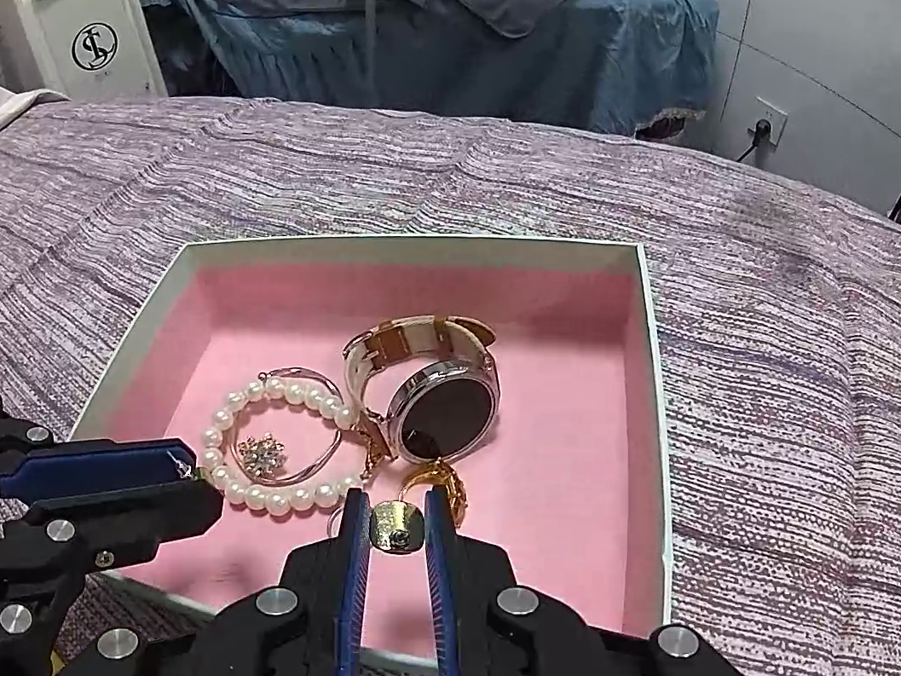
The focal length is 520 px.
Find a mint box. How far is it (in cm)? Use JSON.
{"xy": [401, 244], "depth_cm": 20.2}
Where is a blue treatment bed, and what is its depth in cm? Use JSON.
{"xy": [643, 49], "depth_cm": 63.3}
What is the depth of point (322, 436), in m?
0.21
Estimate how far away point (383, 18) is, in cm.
68.1
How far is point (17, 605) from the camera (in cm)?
7.4
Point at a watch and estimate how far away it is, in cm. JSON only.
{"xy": [444, 408], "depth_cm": 17.5}
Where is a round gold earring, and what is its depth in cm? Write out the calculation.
Location: (397, 529)
Endpoints: (397, 500), (397, 555)
Span in pixels = 555 - 500 = 55 px
True span ~ 1.3 cm
Distance = focal length * true span / span in pixels = 520 * 1.3 / 55 = 12.3 cm
